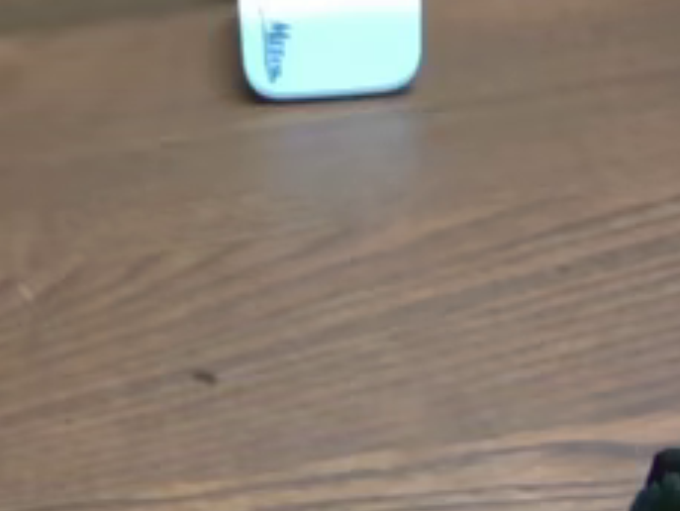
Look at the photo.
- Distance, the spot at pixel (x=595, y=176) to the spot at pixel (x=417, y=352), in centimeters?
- Straight line: 13.6 cm.
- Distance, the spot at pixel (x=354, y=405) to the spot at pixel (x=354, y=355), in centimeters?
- Straight line: 2.4 cm.
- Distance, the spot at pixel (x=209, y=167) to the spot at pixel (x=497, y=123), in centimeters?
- Straight line: 14.0 cm.
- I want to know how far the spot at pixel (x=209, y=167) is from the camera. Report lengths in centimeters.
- 45.3 cm from the camera.
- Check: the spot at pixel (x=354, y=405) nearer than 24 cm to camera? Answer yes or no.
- No
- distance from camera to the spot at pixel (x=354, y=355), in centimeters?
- That's 35.4 cm.
